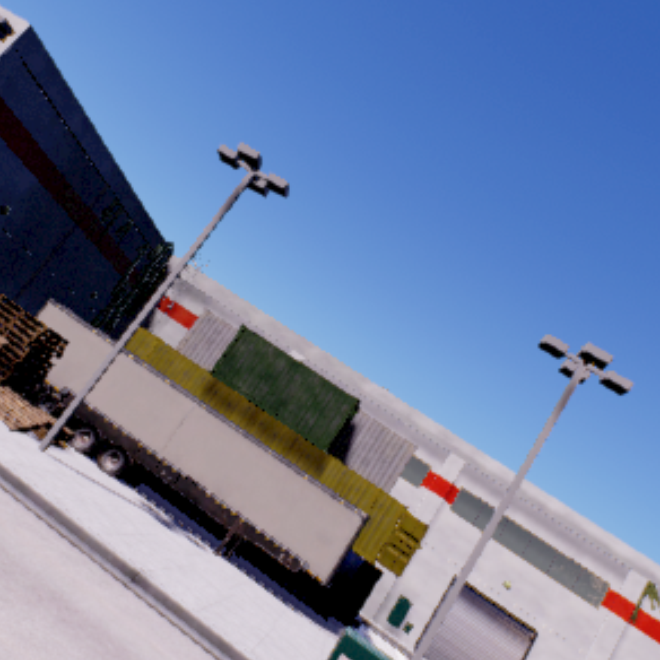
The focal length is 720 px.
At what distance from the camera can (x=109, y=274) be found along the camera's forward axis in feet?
133

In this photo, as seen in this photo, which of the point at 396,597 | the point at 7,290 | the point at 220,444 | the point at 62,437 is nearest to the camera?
the point at 62,437

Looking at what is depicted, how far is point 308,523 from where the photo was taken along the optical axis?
2658 centimetres

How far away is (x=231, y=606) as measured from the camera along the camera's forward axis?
55.1ft

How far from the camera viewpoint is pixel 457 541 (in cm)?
4107

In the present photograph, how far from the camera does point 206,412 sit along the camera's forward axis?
27.8 m

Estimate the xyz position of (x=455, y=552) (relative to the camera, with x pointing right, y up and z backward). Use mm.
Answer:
(6802, -12106, -40907)

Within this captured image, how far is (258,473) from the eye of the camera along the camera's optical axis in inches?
1067

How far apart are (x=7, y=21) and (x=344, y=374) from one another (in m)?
26.9

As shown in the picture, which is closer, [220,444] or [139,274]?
[220,444]

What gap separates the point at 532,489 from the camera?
4150 centimetres

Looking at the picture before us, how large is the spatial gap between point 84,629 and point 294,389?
74.2 ft

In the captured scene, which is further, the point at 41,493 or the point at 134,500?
the point at 134,500

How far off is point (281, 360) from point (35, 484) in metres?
18.7

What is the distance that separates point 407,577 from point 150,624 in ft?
100

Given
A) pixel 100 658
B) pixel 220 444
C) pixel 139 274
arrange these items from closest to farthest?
pixel 100 658 → pixel 220 444 → pixel 139 274

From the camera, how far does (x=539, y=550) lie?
134 ft

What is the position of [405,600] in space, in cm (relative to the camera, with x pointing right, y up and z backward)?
(399, -1441, -4012)

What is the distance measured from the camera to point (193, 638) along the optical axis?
13.1 metres

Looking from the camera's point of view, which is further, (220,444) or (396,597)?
(396,597)

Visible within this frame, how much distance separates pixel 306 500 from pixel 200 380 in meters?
8.83

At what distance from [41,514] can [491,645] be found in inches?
1274

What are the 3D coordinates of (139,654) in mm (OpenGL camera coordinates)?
(-2739, -4590, -10509)
